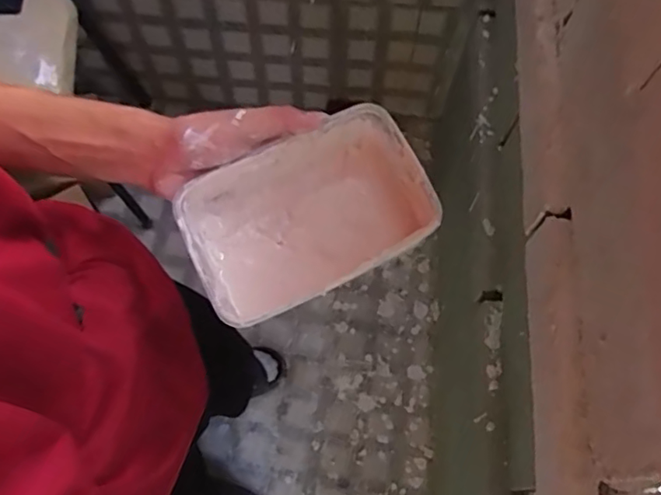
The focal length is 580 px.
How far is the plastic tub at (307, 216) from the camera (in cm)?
42.1
